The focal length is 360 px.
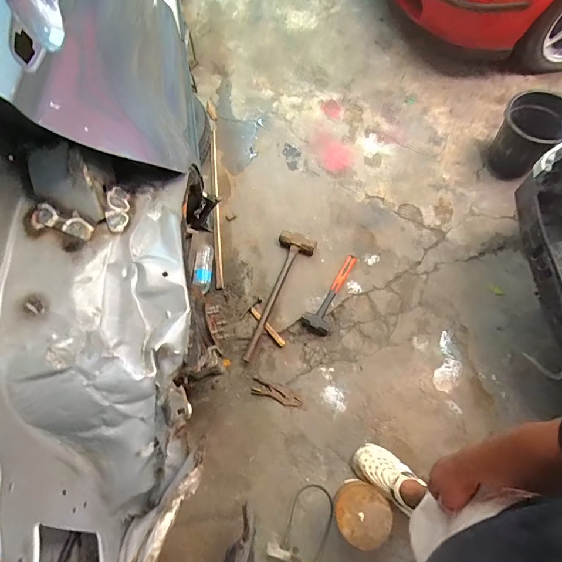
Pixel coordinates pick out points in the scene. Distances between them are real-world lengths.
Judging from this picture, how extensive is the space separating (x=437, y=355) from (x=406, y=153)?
3.232 ft

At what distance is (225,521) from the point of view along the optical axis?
120.3 centimetres

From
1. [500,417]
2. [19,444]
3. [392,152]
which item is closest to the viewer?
[19,444]

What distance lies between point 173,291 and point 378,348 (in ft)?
3.355

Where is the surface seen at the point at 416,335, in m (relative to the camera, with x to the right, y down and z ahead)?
(0.548, 0.222, 1.458)

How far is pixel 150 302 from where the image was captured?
63.8 cm

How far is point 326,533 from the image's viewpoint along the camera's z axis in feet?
3.894

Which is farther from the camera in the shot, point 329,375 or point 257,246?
point 257,246

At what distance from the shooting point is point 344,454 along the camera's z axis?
1281 mm

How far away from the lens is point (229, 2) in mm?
1941

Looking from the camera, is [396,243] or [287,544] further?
[396,243]

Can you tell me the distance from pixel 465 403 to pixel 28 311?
139.1 centimetres

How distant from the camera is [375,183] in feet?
5.608

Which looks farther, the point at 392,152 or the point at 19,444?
the point at 392,152

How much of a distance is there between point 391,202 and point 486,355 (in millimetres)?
767

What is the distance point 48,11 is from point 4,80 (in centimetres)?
20.2

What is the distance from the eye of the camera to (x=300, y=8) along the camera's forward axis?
1.898 m

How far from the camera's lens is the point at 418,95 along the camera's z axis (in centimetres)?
194.2

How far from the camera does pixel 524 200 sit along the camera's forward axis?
1241 mm

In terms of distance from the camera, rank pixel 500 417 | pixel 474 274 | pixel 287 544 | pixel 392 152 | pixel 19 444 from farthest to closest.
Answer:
pixel 392 152 > pixel 474 274 > pixel 500 417 > pixel 287 544 > pixel 19 444

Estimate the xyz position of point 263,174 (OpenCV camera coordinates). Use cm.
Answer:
(-8.3, -51.0, 172.4)

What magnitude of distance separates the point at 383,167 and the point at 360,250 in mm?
462

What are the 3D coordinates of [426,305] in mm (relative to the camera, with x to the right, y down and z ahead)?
(607, 104, 1502)
